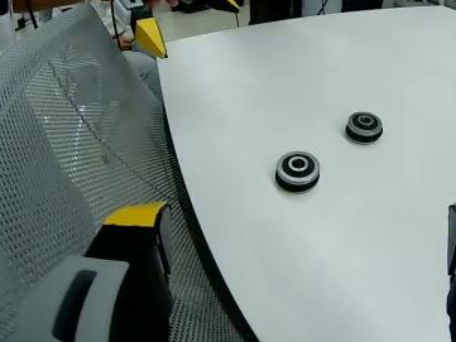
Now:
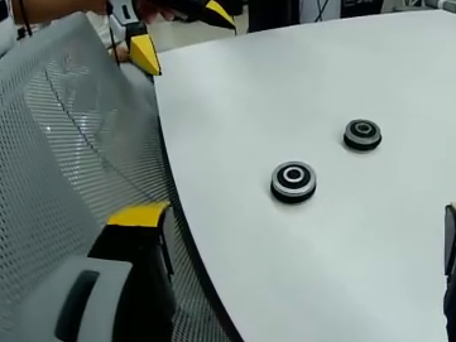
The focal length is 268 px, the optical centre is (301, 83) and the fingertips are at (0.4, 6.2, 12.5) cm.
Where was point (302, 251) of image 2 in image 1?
[305, 239]
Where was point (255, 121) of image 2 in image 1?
[259, 112]
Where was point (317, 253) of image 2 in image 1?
[320, 240]
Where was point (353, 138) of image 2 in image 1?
[355, 129]
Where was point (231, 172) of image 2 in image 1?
[236, 161]
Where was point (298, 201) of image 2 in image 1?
[302, 190]
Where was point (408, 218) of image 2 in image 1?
[408, 210]
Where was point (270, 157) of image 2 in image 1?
[274, 147]
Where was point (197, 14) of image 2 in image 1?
out of view
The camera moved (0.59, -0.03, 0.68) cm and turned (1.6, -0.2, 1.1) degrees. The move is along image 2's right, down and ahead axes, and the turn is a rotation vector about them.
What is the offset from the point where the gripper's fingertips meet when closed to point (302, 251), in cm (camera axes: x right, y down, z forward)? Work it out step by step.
Same point in image 1: (305, 239)
Lens distortion: too large to triangulate
Estimated depth ≈ 18.6 cm
Right of the camera ≈ 0.1 cm
Down from the camera ≈ 13.7 cm
From the fingertips = (right, down, depth) − fingertips = (0.1, 13.7, 18.6) − (0.4, 6.2, 12.5) = (-0.3, 7.5, 6.1) cm
If I closed now, would that point be between the fingertips? no
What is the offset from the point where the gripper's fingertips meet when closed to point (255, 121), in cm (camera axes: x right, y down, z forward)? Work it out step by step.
Same point in image 1: (259, 112)
Lens distortion: small
Corrected for the turn = (259, 112) rotated by (-1.6, 0.2, -1.1) degrees = (260, 120)
Parallax in x = 260 − 255 = 5 px, too small to triangulate
Estimated depth ≈ 34.5 cm
Right of the camera ≈ -5.9 cm
Down from the camera ≈ 5.1 cm
From the fingertips = (right, down, depth) − fingertips = (-5.9, 5.1, 34.5) − (0.4, 6.2, 12.5) = (-6.3, -1.1, 22.0) cm
If I closed now, would that point be between the fingertips? no
